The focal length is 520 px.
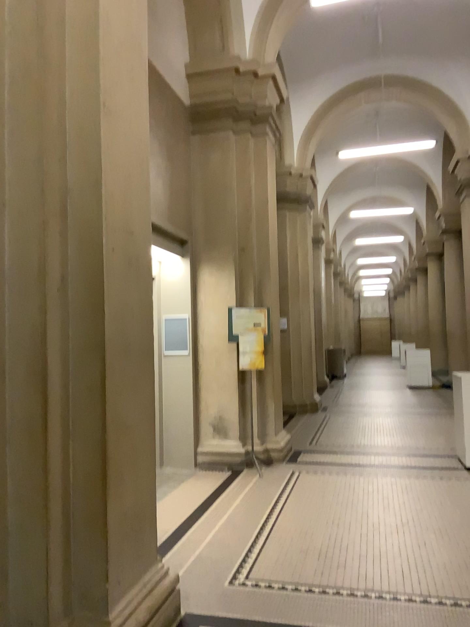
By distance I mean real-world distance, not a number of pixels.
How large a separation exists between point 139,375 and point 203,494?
2.58 meters

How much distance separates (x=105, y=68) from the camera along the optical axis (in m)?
2.47

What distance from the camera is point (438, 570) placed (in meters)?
3.18

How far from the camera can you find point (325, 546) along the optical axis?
11.8 ft

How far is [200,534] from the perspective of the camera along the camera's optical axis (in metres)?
3.86

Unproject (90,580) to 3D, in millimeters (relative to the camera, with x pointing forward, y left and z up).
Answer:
(2303, 640, -1183)

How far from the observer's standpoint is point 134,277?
2648mm

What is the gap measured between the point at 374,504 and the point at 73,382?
10.1 feet

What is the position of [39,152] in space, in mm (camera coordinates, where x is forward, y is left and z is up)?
(2248, 846, 687)

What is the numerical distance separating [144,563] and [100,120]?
213 cm

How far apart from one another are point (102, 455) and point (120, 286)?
2.57 ft

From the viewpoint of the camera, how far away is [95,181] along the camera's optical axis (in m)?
2.38

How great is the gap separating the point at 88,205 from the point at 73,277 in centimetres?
33

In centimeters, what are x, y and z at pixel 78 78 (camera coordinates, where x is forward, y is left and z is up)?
(240, 72, 107)

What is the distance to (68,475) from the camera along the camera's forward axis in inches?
91.0

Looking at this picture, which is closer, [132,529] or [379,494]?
[132,529]

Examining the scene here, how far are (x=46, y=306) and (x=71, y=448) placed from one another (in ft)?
2.11

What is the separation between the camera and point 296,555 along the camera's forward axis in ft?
11.4

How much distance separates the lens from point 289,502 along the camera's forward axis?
4.54 metres
